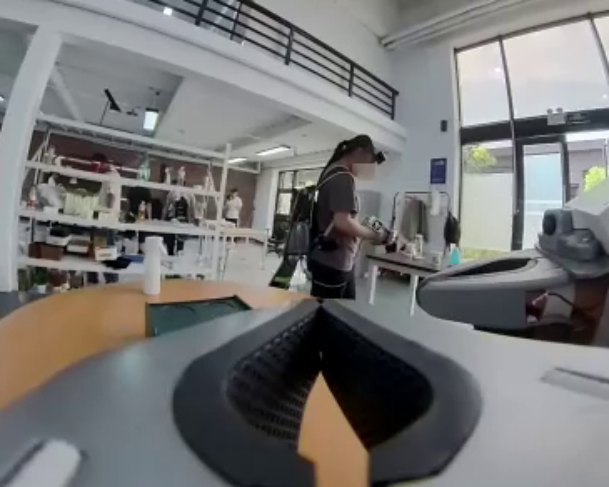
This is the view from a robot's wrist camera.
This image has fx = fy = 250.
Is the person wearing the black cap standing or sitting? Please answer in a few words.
The person is standing.
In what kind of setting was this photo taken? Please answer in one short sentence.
The photo was taken in a spacious indoor workspace with tall windows and an upper level.
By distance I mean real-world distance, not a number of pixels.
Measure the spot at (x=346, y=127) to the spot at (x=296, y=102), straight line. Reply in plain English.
About 0.94 m.
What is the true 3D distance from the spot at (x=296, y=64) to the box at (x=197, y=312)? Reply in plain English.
It comes to 3.52 m.
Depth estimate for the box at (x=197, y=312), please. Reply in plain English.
Around 0.60 m.
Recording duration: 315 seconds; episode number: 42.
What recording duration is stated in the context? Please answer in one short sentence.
The stated recording duration is 315 seconds.
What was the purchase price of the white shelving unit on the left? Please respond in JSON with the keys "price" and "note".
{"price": null, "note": "The purchase price cannot be determined from the photo."}
